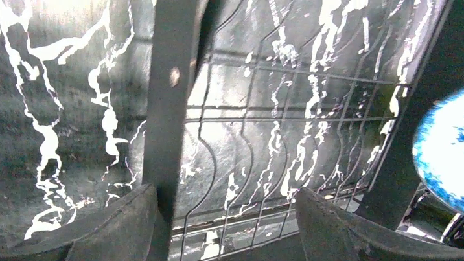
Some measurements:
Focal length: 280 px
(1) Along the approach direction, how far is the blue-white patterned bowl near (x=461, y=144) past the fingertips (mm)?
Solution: 67 mm
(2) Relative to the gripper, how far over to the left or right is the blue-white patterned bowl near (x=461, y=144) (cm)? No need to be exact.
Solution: right: 19 cm
